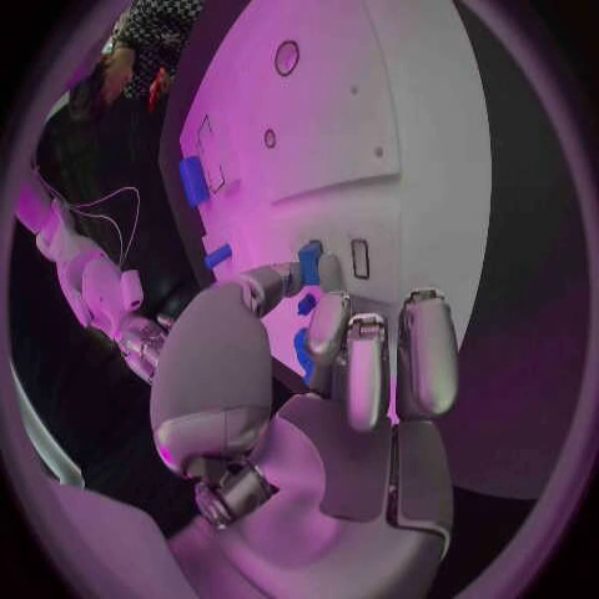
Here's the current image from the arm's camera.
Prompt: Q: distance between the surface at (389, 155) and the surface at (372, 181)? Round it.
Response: 2 cm

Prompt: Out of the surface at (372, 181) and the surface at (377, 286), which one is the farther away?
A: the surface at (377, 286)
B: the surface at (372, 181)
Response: A

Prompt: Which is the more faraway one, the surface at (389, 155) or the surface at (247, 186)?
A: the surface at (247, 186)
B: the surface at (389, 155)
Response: A

